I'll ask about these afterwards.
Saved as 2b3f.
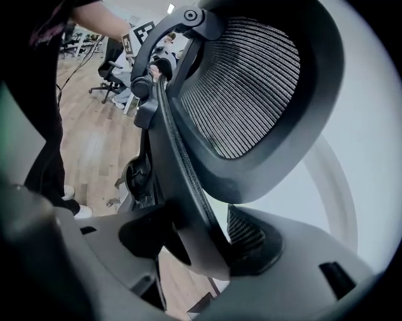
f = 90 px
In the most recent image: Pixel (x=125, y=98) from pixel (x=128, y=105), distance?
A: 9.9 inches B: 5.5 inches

B

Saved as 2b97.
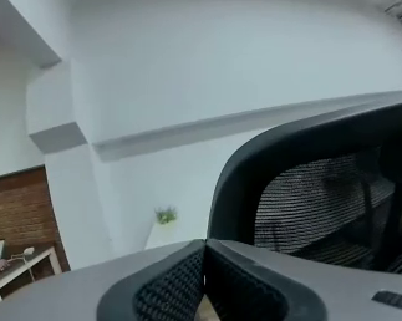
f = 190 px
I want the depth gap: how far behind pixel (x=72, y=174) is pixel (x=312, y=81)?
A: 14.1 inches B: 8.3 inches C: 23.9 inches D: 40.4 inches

A

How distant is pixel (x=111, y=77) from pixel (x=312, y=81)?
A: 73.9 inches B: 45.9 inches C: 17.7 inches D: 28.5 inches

A

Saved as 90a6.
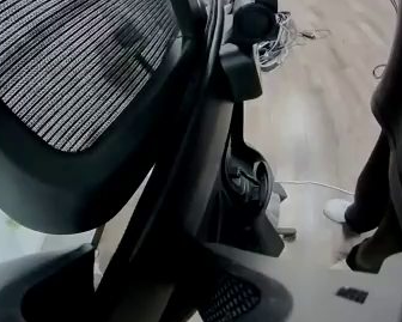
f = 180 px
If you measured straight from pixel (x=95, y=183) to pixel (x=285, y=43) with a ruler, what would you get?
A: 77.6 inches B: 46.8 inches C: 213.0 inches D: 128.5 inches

A

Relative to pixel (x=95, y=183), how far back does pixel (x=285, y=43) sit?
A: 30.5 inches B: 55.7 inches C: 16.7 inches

B

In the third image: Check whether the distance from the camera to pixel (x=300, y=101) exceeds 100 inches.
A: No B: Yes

A

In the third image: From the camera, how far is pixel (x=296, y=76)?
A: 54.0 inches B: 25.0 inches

A

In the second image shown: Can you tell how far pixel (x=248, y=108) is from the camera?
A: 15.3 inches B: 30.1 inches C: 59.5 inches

C

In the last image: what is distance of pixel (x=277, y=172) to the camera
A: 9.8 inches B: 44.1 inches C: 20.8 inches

B

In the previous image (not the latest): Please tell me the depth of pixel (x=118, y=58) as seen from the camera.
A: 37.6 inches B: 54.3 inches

B

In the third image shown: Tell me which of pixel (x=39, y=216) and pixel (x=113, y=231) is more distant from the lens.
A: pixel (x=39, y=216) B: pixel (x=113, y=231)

B

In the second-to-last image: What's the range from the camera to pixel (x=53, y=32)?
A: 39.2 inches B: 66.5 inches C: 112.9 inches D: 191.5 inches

A

